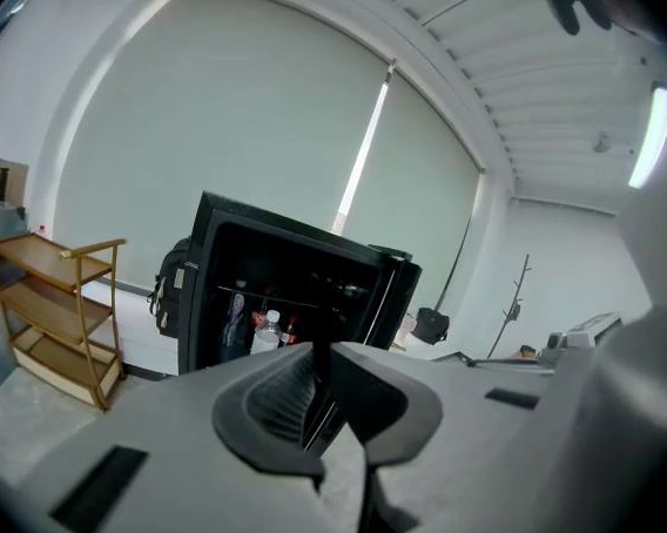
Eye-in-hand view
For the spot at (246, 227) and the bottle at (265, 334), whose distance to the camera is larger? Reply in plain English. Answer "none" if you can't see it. That's the bottle at (265, 334).
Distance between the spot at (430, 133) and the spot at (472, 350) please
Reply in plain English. It comes to 3.048 m.
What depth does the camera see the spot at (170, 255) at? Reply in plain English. It's about 0.587 m away.
